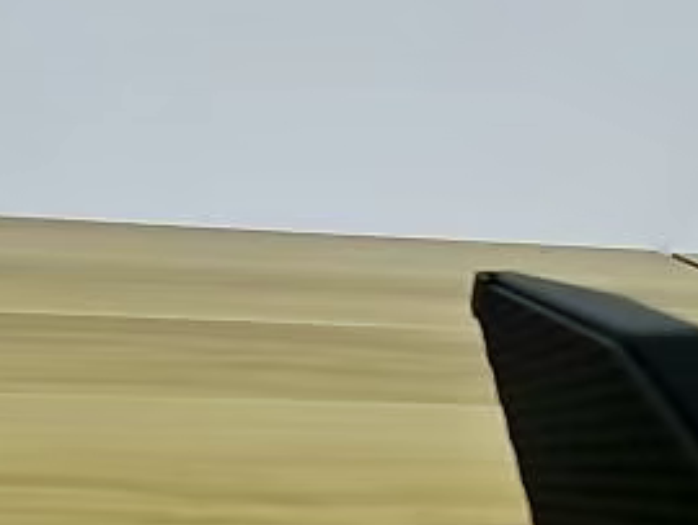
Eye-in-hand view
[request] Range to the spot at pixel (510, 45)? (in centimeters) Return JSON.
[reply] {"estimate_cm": 70.3}
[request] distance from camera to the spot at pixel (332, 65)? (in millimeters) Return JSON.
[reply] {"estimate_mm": 673}
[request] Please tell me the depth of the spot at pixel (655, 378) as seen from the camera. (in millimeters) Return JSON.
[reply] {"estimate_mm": 73}
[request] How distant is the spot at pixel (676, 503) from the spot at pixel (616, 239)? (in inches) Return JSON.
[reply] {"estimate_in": 30.3}
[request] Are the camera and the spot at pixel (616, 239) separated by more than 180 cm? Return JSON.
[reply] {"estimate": false}
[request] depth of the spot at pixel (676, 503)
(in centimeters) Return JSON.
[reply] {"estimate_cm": 7.0}
